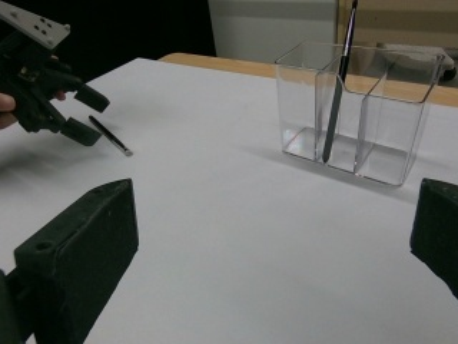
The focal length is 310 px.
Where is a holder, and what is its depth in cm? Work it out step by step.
Location: (392, 78)
Endpoints: (279, 97), (423, 121)
Span in pixels = sqrt((423 - 279)**2 + (121 - 97)**2) = 146 px
Actual span ~ 12.4 cm
Distance from the camera = focal length * actual span / span in pixels = 310 * 12.4 / 146 = 26.3 cm
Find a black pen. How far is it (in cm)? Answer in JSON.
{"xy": [344, 63], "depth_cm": 28.7}
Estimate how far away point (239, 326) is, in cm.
20.5
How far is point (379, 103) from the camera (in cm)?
24.3
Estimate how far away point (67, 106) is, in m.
0.521
